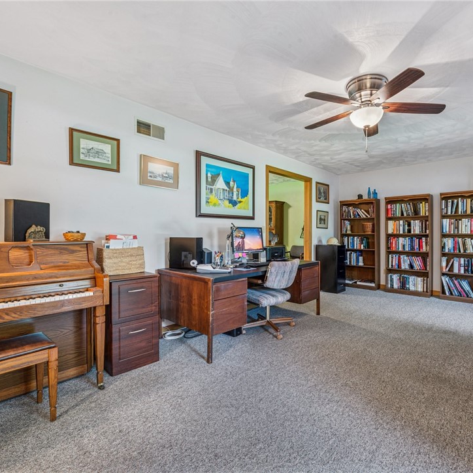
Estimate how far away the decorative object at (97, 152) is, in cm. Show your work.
Edge pixels: (69, 146), (120, 154)
True size ≈ 46.4 cm
Size in the image = sqrt((120 - 69)^2 + (154 - 146)^2) = 52 px
Focal length ≈ 280 px
Distance = focal length * true size / size in the image = 280 * 46.4 / 52 = 249.8 cm
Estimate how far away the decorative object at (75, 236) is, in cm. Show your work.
Edge pixels: (62, 235), (86, 235)
True size ≈ 18.9 cm
Size in the image = 86 - 62 = 24 px
Distance = focal length * true size / size in the image = 280 * 18.9 / 24 = 220.5 cm
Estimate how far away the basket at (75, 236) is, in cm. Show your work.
Edge pixels: (62, 235), (85, 235)
True size ≈ 18.8 cm
Size in the image = 85 - 62 = 23 px
Distance = focal length * true size / size in the image = 280 * 18.8 / 23 = 228.9 cm
